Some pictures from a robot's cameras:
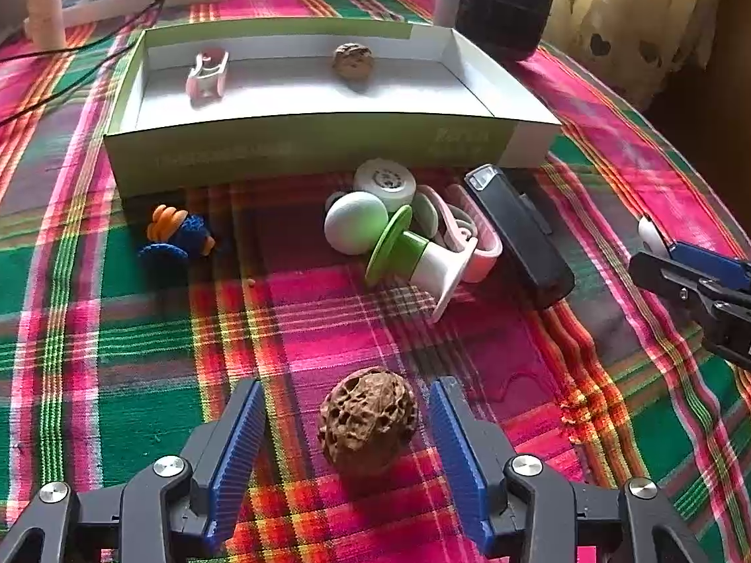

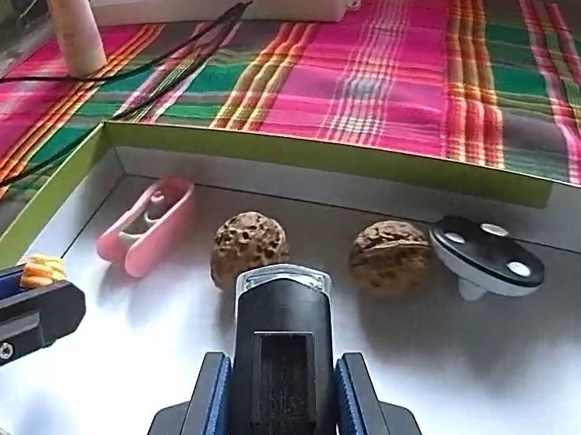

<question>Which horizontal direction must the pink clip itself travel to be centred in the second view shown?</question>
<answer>right</answer>
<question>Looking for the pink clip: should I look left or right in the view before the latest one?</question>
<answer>left</answer>
